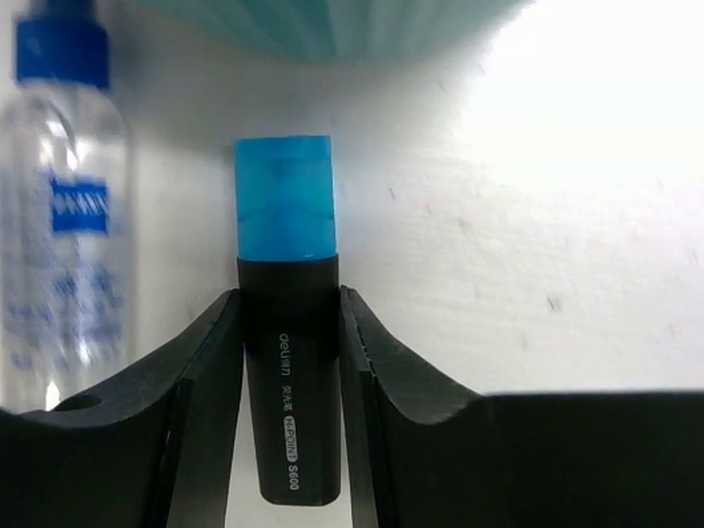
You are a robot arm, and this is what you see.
> How much is the width of the blue cap at (284,196)? Not visible? Then just say none.
The blue cap at (284,196): about 25mm.
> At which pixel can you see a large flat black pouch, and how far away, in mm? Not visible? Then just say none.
none
